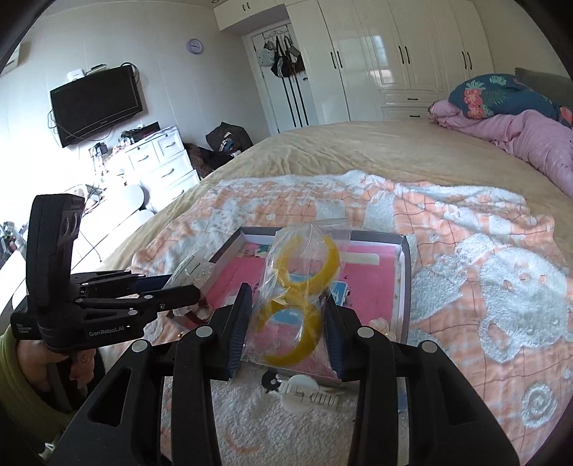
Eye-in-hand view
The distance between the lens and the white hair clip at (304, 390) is 16.6 cm.
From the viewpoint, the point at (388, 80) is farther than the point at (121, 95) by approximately 68.5 cm.
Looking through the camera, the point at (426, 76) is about 155.2 cm away.
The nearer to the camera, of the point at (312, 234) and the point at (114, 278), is the point at (312, 234).
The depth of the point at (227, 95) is 233.2 cm.
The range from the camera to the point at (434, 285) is 24.4 cm.
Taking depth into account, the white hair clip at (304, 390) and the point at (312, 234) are 15.0 cm apart.
